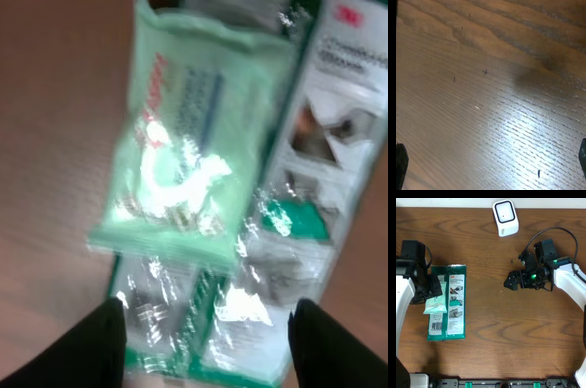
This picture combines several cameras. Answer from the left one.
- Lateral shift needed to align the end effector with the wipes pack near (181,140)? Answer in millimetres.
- 11 mm left
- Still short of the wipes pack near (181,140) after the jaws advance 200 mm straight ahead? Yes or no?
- No
